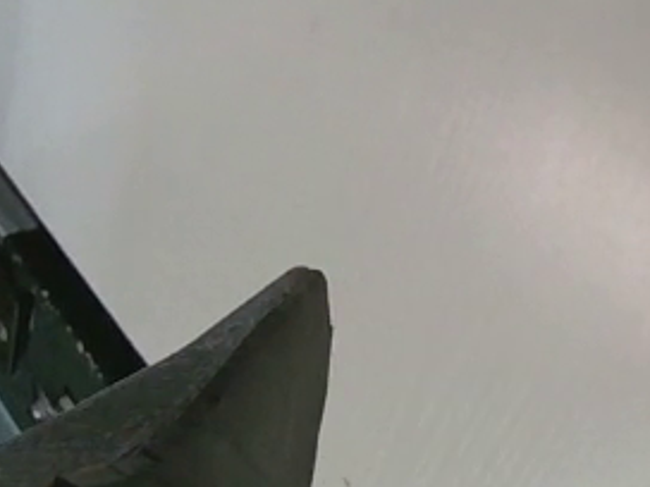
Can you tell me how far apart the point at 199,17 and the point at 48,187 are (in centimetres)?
19.2

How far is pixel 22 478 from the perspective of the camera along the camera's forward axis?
3.27 inches

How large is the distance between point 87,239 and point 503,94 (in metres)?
0.311

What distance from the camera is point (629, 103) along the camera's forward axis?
0.903ft

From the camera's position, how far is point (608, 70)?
27.8cm

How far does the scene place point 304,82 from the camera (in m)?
0.390

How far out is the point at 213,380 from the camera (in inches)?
4.09

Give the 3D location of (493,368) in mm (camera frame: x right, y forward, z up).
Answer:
(58, 346, -42)

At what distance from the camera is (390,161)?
0.361 metres

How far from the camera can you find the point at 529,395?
33.6cm

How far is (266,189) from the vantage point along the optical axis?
0.426m

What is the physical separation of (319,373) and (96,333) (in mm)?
462

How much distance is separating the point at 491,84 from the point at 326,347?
0.609 ft

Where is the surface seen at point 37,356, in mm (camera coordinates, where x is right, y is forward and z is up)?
(-160, 638, -64)

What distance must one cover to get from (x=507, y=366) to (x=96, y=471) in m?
0.269

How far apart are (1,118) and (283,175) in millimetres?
264

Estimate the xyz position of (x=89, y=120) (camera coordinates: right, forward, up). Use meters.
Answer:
(-0.112, 0.531, 0.061)

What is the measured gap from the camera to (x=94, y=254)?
22.21 inches
